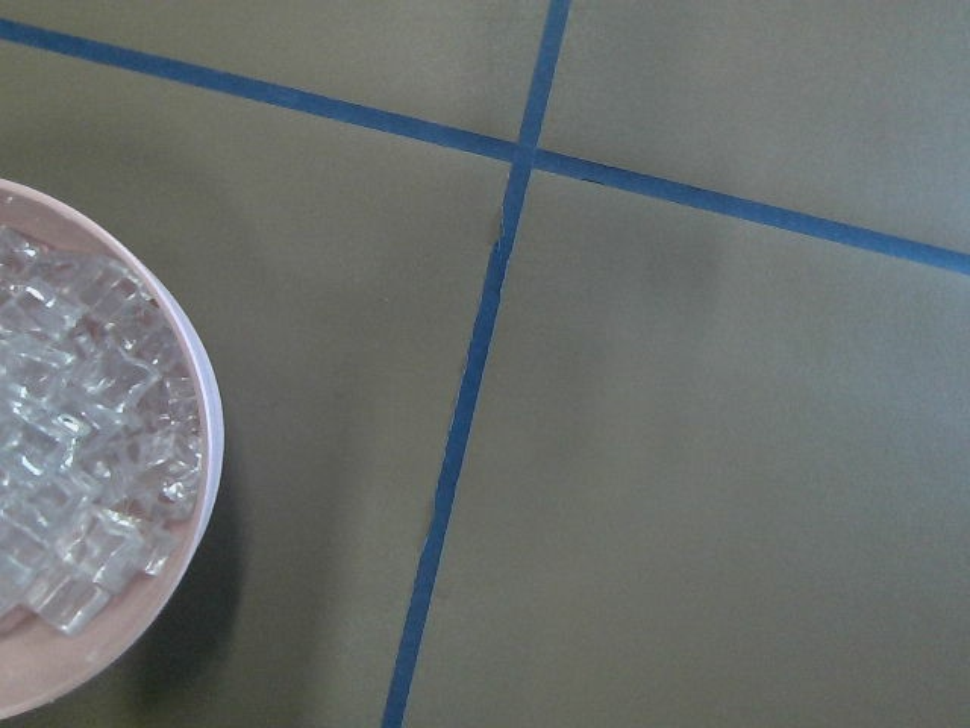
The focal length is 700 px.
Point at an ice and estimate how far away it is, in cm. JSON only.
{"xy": [99, 402], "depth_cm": 29.2}
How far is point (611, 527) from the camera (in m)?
0.360
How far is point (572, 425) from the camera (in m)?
0.358
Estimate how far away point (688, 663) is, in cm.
36.2
